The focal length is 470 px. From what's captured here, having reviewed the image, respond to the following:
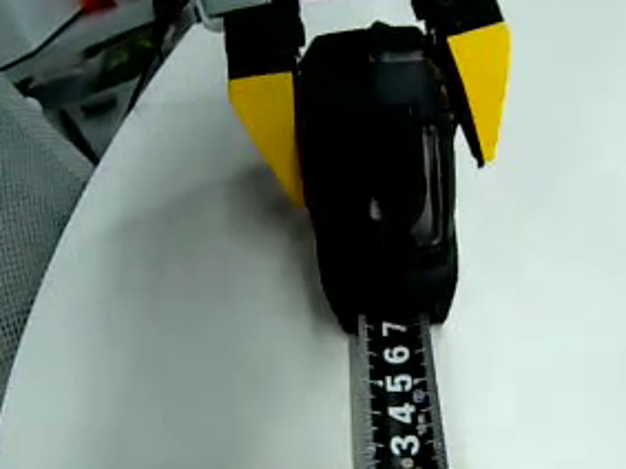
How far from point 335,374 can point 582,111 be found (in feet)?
0.701

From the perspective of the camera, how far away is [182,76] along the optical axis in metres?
0.376

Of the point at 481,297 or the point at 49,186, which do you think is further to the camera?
the point at 49,186

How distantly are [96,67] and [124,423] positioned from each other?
1598mm

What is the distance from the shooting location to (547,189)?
19.7 centimetres

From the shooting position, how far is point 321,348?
158mm

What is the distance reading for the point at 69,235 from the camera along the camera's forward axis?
0.808 ft

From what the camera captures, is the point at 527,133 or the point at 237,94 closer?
the point at 237,94

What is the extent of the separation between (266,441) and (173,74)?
338 millimetres

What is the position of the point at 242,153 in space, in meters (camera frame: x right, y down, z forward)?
(-0.042, -0.046, 0.265)

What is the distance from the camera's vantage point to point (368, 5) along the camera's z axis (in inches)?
17.24

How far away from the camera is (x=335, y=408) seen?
0.465 ft

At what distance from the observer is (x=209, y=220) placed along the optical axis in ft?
0.729

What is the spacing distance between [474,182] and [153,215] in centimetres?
16.1

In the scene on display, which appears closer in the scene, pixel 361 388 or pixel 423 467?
pixel 423 467

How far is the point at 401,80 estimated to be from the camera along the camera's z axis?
126 millimetres

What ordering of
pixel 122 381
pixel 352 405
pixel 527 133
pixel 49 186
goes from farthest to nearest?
pixel 49 186 > pixel 527 133 > pixel 122 381 > pixel 352 405

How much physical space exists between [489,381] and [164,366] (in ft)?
0.384

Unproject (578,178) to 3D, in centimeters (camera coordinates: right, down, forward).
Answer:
(12.6, -3.0, 19.8)

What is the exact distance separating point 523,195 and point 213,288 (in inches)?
5.55

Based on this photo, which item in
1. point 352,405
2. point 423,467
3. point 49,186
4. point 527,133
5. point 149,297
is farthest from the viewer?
point 49,186

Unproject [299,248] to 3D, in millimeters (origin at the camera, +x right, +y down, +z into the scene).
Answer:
(-6, 6, 198)

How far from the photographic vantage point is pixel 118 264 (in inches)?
8.40
